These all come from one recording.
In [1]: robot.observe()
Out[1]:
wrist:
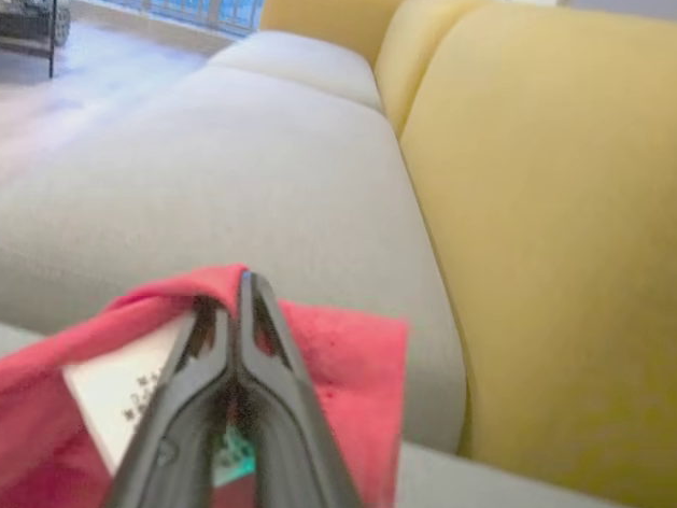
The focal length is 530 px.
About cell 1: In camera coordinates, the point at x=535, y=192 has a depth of twenty-five inches.
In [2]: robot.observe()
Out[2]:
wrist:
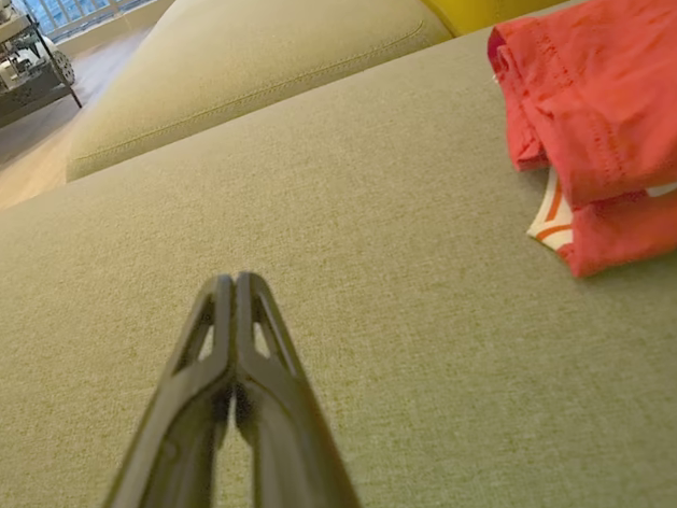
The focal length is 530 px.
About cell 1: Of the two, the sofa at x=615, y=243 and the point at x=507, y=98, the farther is the point at x=507, y=98.
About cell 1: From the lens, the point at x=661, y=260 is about eighteen inches away.
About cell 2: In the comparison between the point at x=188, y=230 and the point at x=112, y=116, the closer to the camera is the point at x=188, y=230.
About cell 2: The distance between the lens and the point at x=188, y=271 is eleven inches.
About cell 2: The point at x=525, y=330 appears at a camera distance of eight inches.
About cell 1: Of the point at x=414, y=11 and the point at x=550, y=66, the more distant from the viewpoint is the point at x=414, y=11.
